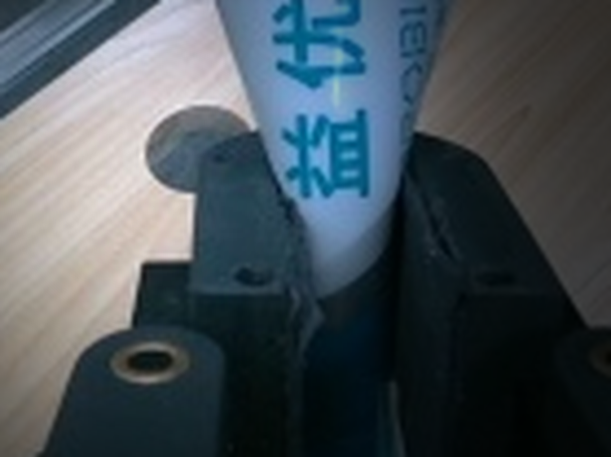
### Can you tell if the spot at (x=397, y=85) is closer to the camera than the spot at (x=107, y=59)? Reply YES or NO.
YES

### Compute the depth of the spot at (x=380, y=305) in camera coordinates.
0.096 meters

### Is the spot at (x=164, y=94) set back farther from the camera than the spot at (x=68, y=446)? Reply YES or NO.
YES

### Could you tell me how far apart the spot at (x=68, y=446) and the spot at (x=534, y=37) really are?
0.429 meters

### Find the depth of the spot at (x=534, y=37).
0.460 meters

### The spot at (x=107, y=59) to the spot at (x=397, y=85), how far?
0.398 meters

